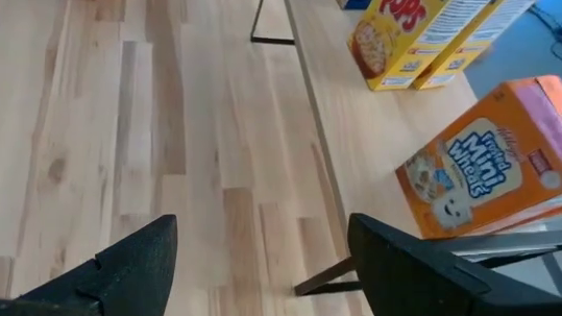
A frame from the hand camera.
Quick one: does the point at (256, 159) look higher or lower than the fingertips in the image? Higher
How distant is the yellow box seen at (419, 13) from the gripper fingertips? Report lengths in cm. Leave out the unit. 26.8
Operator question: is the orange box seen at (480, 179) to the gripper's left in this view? No
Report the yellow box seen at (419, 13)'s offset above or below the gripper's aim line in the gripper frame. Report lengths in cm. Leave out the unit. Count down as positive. -7.9
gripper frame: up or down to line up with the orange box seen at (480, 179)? down
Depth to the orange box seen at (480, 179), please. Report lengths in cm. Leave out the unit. 22.1
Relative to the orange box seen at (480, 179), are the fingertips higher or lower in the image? Lower
